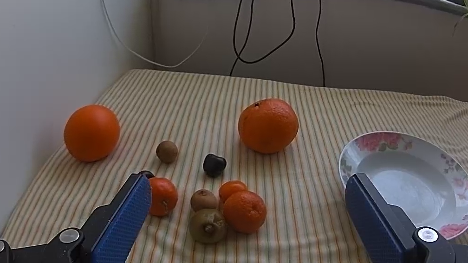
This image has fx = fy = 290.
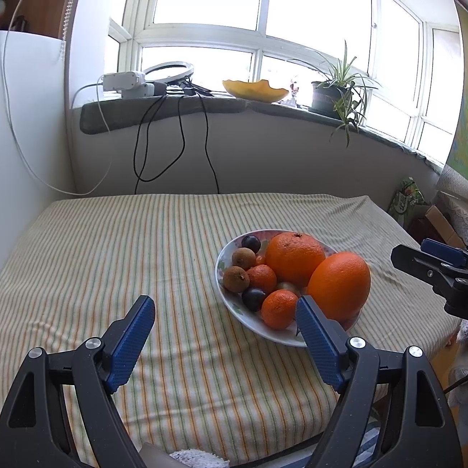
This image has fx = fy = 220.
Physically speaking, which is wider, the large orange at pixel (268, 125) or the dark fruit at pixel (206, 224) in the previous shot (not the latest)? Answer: The large orange
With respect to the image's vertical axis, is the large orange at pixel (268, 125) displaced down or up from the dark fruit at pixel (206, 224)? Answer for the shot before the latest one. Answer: Up
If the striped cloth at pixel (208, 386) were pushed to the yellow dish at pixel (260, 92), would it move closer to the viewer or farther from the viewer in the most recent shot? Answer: Farther
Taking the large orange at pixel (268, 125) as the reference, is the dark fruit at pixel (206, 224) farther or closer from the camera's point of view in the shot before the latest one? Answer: Closer
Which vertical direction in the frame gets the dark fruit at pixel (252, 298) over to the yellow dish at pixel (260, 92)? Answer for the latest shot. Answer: Up
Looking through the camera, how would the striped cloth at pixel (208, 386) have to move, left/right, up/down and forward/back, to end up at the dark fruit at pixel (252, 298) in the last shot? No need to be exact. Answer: Right: 4 cm, up: 7 cm, forward: 4 cm
